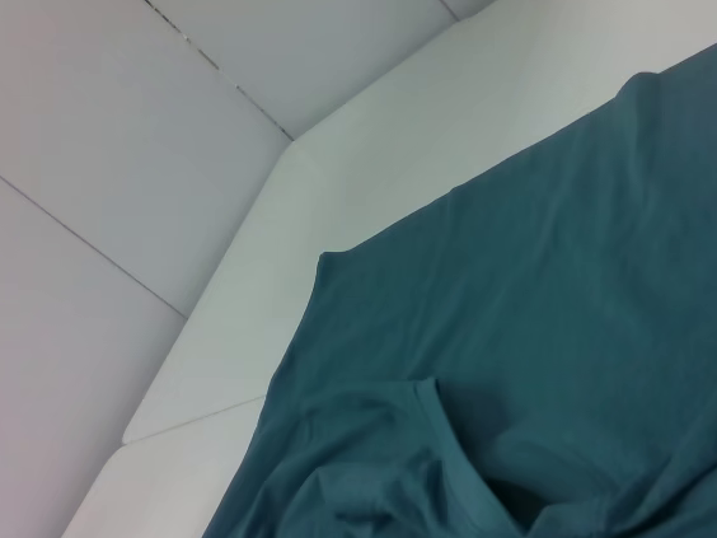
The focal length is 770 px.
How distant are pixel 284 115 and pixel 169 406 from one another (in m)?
0.604

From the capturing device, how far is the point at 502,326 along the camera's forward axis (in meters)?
0.512

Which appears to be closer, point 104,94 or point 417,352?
point 417,352

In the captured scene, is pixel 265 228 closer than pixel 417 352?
No

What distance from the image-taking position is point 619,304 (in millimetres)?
440

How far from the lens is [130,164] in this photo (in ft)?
3.673

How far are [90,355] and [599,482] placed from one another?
77.2 centimetres

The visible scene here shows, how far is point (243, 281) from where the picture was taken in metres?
1.006

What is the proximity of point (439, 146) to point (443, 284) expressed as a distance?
0.799ft

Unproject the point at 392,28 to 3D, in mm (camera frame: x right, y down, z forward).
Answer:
(48, -345, 1107)

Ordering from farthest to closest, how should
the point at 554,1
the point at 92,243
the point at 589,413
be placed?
1. the point at 92,243
2. the point at 554,1
3. the point at 589,413

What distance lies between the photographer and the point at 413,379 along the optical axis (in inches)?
21.59

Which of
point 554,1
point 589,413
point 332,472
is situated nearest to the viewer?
point 589,413

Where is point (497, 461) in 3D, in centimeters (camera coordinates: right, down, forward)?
(7.7, 10.7, 43.1)

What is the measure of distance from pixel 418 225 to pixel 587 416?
0.337 m

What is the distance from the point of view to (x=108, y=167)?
3.599 feet

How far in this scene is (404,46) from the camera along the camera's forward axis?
3.674 ft

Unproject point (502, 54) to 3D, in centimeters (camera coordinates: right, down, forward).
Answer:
(15.7, -23.4, 84.1)

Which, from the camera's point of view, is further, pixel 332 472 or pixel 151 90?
pixel 151 90

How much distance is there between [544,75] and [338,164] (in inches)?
14.57

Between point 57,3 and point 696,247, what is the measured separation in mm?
1025

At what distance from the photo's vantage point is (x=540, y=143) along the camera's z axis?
639mm

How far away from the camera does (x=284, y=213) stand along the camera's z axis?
108.1 centimetres
